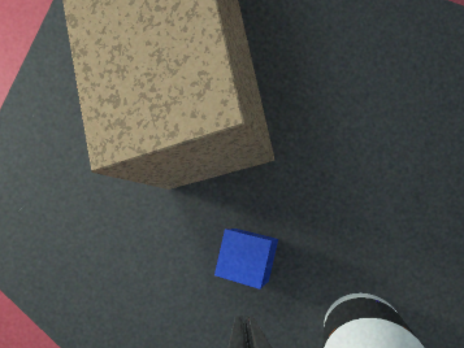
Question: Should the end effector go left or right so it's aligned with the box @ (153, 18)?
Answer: Left, no doubt.

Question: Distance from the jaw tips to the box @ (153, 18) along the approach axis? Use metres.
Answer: Looks like 0.057m.

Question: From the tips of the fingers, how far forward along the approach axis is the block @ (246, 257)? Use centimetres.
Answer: 8.1cm more.

